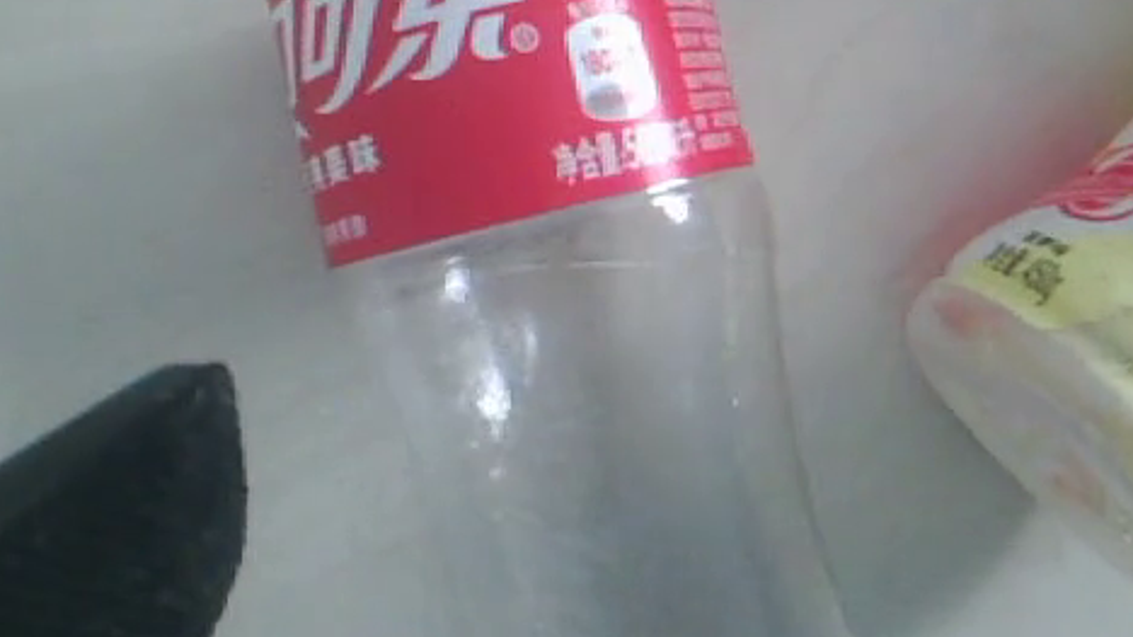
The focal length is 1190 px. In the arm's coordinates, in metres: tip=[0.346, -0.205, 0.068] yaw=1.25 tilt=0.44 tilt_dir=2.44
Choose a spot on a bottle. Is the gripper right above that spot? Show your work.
Bottle: pixel (541, 202)
Going straight down, the gripper lands at: (635, 349)
Gap right in the image ≈ -0.019 m
Gap up in the image ≈ 0.025 m
Image right, in the arm's axes = (cos(yaw), sin(yaw)) = (cos(1.25), sin(1.25)) = (0.315, 0.949)
Image up, in the arm's axes = (-sin(yaw), cos(yaw)) = (-0.949, 0.315)
Move = gap right × image right + gap up × image up = -0.019 × (0.315, 0.949) + 0.025 × (-0.949, 0.315) = (-0.030, -0.010) m
Target = tip + move = (0.346, -0.205) + (-0.030, -0.010) = (0.316, -0.215) m
Distance to move = √((-0.030)² + (-0.010)²) = 0.032 m
Lined up (within 0.02 m)? 0.032 ≥ 0.02, so no
